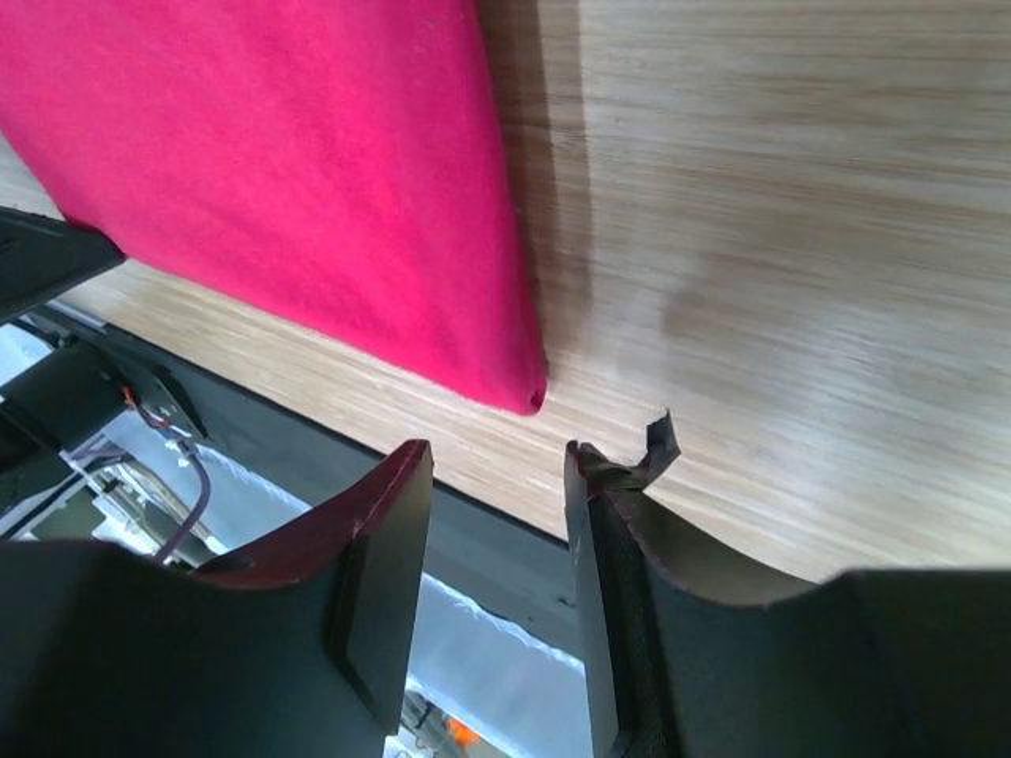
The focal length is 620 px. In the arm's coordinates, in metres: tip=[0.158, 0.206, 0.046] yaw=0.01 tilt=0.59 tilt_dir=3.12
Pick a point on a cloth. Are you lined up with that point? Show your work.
Cloth: at (296, 157)
Where the gripper would land: (569, 364)
Offset right in the picture ≈ -0.076 m
Offset up in the picture ≈ 0.044 m
Picture right, in the arm's axes = (cos(yaw), sin(yaw)) = (cos(0.01), sin(0.01)) = (1.000, 0.010)
Picture up, in the arm's axes = (-sin(yaw), cos(yaw)) = (-0.010, 1.000)
Move = offset right × picture right + offset up × picture up = -0.076 × (1.000, 0.010) + 0.044 × (-0.010, 1.000) = (-0.076, 0.043) m
Goal = tip + move = (0.158, 0.206) + (-0.076, 0.043) = (0.082, 0.249) m
Distance to move = √((-0.076)² + 0.043²) = 0.087 m
Lined up (within 0.02 m)? 0.087 ≥ 0.02, so no
